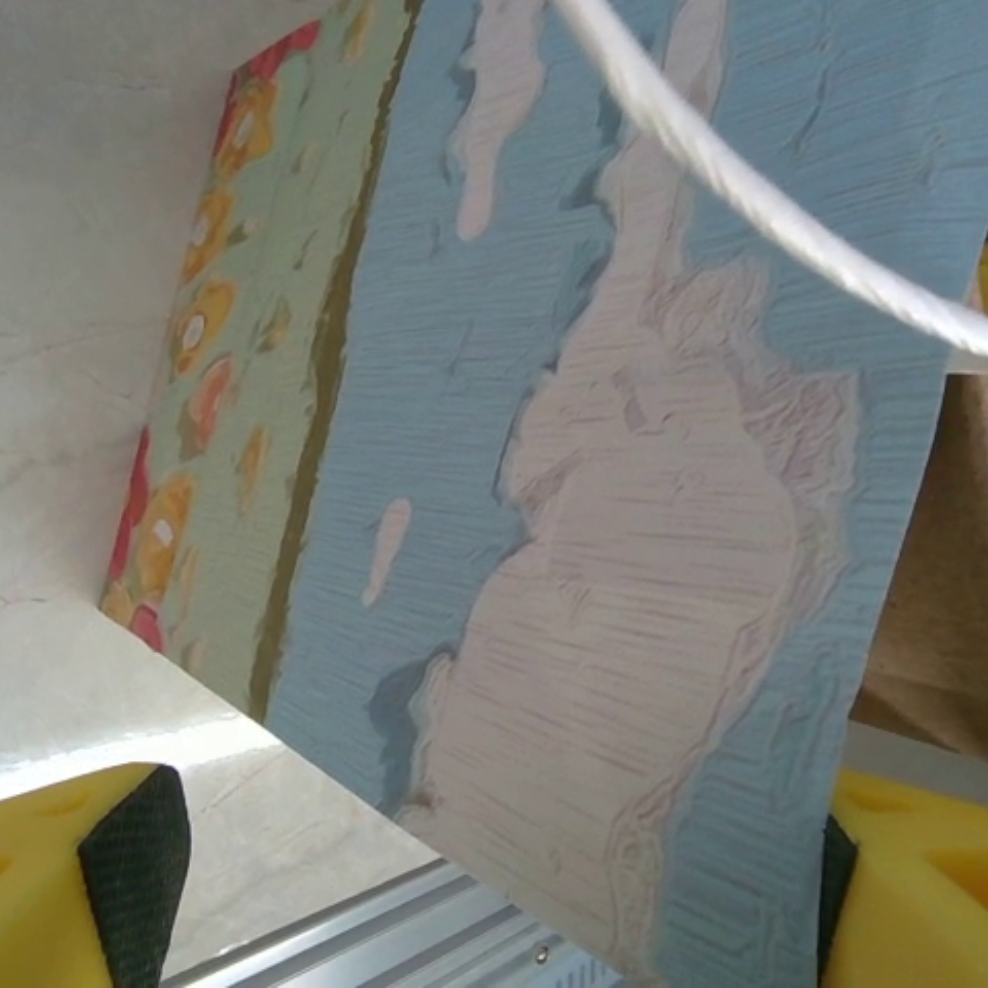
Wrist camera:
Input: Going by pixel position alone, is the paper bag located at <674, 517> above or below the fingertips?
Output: above
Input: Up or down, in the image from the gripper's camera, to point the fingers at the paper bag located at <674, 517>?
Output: up
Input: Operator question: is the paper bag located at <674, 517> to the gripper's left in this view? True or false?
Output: false
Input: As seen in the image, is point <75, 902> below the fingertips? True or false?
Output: true
